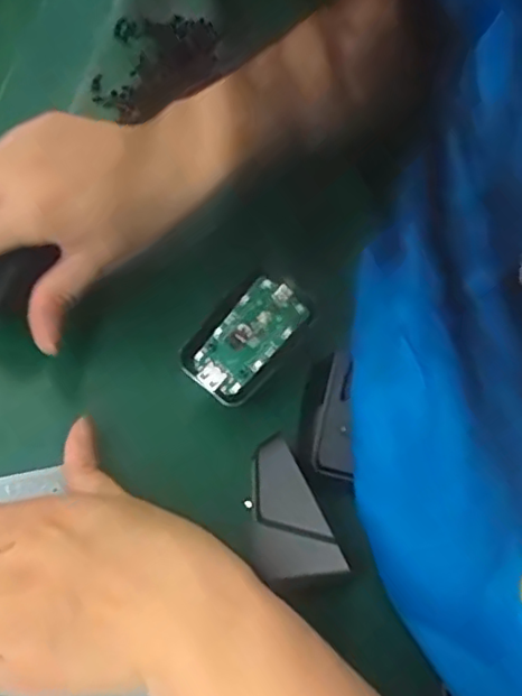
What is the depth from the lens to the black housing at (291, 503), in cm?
29.4
